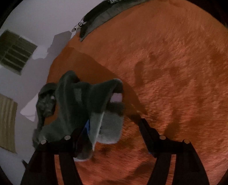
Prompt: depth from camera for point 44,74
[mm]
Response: Approx. 884 millimetres

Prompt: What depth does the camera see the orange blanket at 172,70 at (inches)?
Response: Approx. 4.7 inches

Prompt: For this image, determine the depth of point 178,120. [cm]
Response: Approx. 9.7 centimetres

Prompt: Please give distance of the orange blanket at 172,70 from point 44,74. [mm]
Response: Approx. 1280 millimetres

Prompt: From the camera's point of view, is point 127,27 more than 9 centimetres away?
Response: Yes

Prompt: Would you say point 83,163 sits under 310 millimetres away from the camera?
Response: Yes

